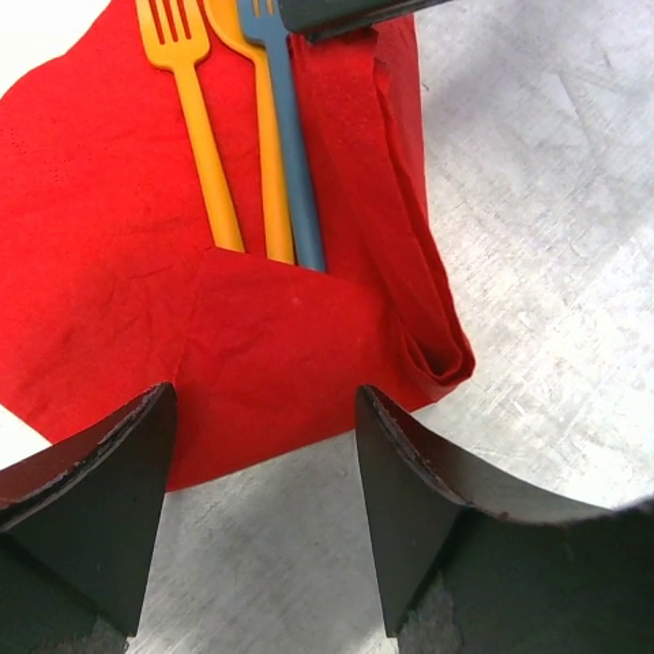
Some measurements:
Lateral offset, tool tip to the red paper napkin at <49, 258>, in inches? 2.8 in to the left
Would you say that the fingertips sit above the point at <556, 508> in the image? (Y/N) Y
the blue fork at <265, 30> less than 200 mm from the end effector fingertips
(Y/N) Y
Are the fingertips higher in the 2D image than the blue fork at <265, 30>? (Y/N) N
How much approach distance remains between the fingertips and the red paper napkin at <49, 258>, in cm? About 4.4 cm
